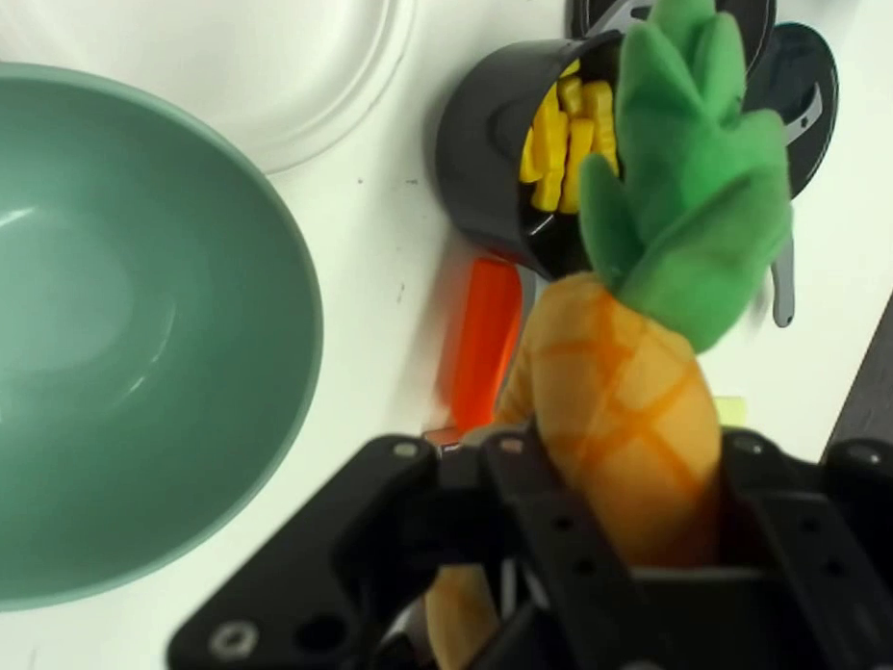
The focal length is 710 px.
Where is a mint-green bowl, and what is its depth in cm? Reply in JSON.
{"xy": [84, 300], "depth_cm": 27.8}
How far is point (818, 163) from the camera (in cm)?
46.7
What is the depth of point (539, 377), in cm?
13.6
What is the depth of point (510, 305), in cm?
35.2
